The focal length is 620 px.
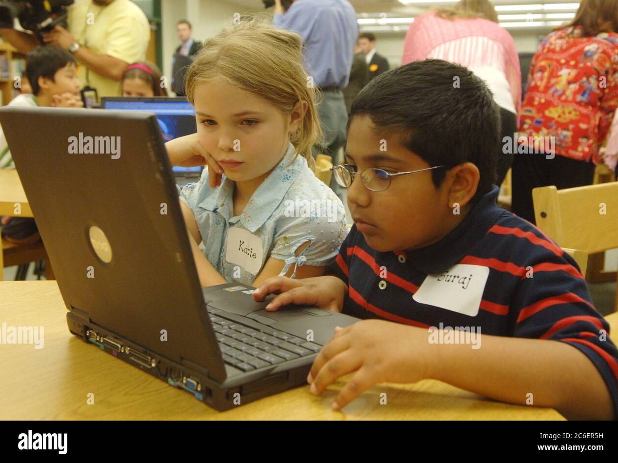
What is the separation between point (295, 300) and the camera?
2.58 ft

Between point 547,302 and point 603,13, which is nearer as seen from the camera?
point 547,302

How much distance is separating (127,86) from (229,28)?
5.38ft

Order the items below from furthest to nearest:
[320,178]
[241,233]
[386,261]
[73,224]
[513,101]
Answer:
[513,101], [320,178], [241,233], [386,261], [73,224]

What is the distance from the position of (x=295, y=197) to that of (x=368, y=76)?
674cm

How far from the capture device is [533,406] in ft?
1.93

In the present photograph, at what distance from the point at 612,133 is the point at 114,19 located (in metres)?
2.35

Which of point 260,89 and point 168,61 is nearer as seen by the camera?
point 260,89

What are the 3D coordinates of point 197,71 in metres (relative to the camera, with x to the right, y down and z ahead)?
(-0.21, -0.30, 1.15)

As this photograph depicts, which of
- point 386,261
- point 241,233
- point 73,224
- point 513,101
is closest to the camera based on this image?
point 73,224

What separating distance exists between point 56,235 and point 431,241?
19.6 inches

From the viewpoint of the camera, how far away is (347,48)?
2.83 metres

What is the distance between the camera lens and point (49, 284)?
3.32ft

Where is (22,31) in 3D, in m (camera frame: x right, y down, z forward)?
(-1.30, -0.90, 2.80)

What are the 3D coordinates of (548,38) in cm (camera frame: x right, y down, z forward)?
(93, -75, 240)

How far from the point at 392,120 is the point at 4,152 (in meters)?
2.17

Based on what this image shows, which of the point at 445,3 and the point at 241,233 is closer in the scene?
the point at 241,233

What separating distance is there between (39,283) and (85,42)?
2.16 meters

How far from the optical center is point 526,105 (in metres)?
2.47

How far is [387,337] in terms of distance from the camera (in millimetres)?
589

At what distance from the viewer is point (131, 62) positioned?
290 centimetres

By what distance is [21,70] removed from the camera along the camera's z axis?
615 centimetres

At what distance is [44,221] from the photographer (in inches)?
27.6
